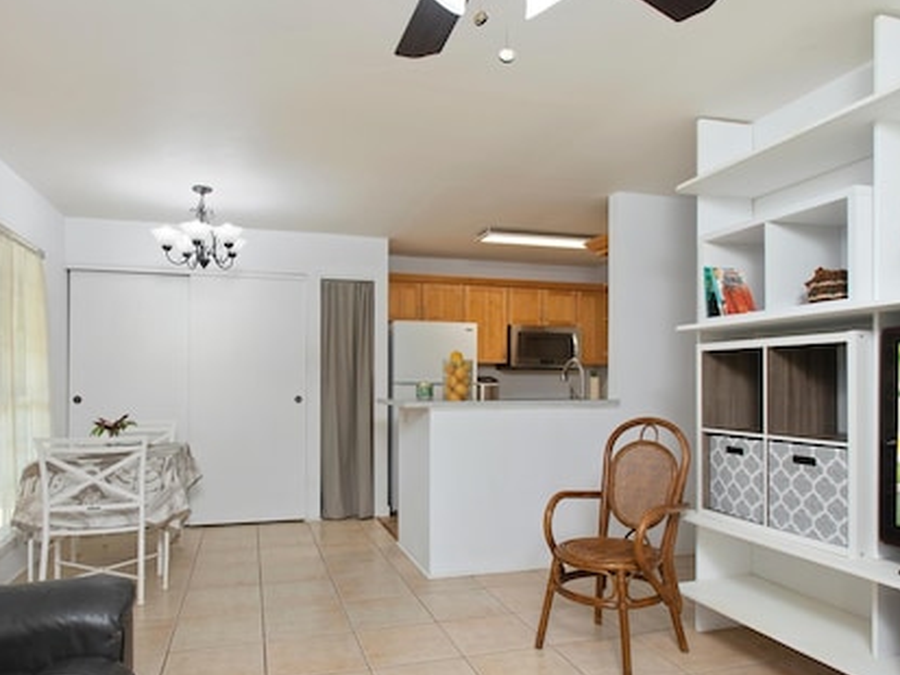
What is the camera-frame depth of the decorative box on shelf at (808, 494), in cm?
234.0
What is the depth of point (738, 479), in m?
2.721
